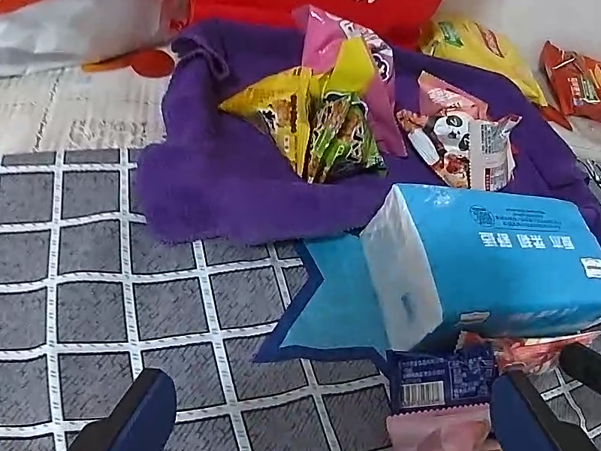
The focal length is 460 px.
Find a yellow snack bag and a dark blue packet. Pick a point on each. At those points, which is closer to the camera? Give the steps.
Yellow snack bag: pixel (481, 53), depth ≈ 47.1 cm
Dark blue packet: pixel (443, 380), depth ≈ 21.6 cm
Compare the depths: 21.6 < 47.1
Answer: dark blue packet
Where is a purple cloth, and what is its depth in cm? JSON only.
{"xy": [221, 181], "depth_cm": 24.0}
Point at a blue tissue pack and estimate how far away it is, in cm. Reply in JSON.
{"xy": [492, 264], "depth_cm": 23.5}
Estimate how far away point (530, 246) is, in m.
0.25
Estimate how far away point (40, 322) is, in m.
0.20
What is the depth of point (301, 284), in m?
0.26
